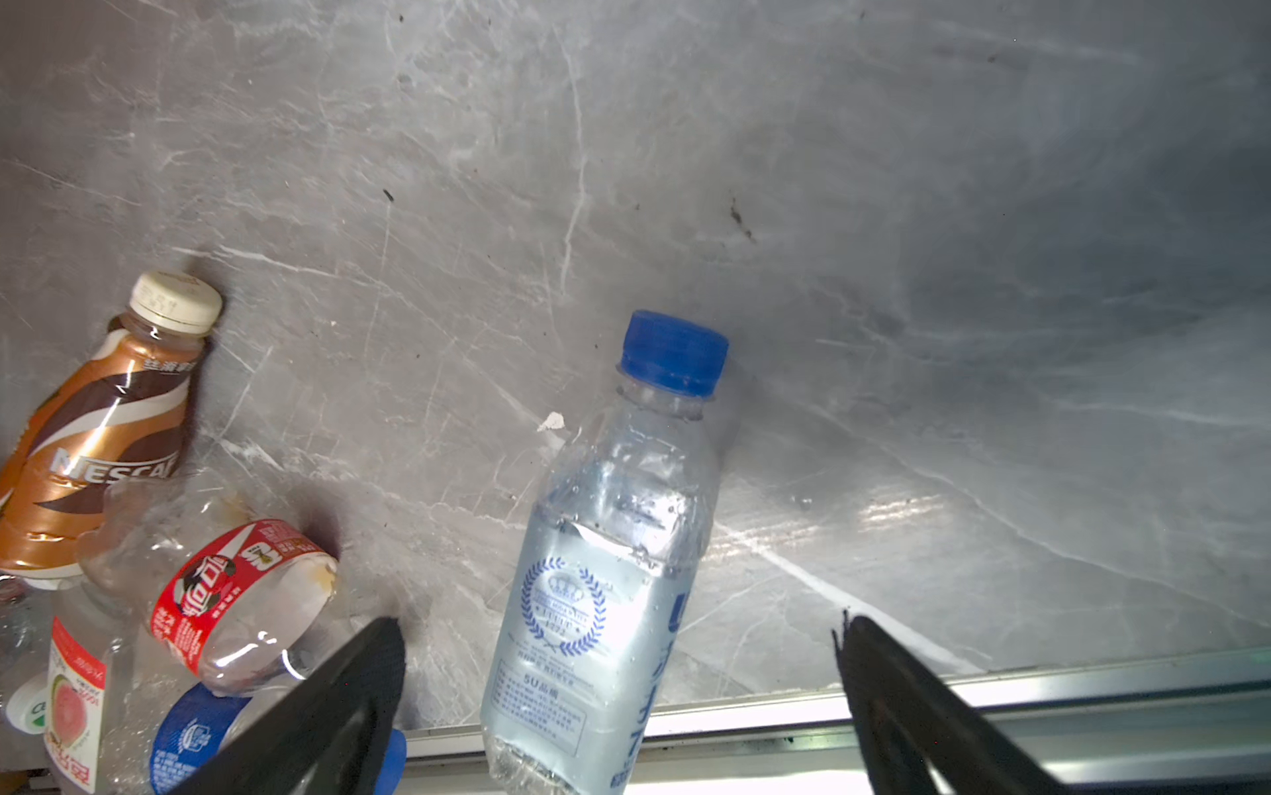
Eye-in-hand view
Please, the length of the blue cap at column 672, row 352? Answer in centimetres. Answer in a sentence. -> At its longest, the blue cap at column 672, row 352 measures roughly 3.0 centimetres.
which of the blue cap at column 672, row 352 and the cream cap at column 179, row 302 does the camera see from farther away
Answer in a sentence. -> Seen from the camera, of the blue cap at column 672, row 352 and the cream cap at column 179, row 302 the further one is the cream cap.
